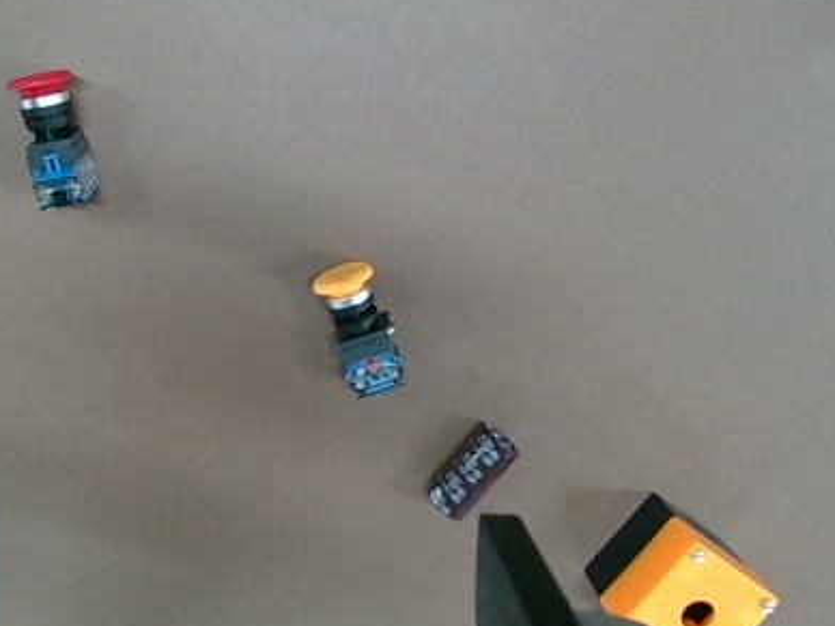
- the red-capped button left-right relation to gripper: Left.
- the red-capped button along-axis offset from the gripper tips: 32.9 cm.
